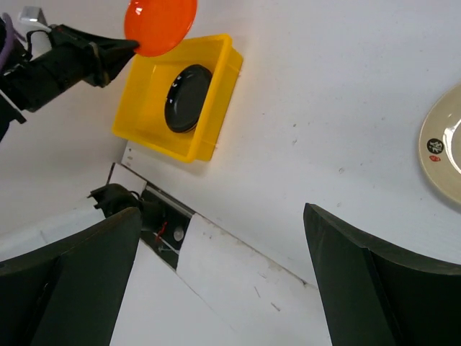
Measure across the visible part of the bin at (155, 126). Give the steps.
True size ≈ 24.2 cm
Opposite edges: (158, 152), (196, 37)
Size in the image = √((196 − 158)² + (152 − 37)²) = 121 px
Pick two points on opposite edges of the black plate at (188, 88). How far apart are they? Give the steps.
True size ≈ 15.0 cm
Opposite edges: (174, 132), (197, 64)
Size in the image = √((197 − 174)² + (132 − 64)²) = 72 px
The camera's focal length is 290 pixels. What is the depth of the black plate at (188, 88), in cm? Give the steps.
Depth = focal length × true size ÷ size in the image = 290 × 15.0 ÷ 72 = 60.4 cm
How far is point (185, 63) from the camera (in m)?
0.68
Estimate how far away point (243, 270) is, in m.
0.46
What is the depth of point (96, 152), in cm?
79.8
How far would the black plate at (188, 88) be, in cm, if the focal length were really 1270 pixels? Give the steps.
Depth = focal length × true size ÷ size in the image = 1270 × 15.0 ÷ 72 = 264.6 cm
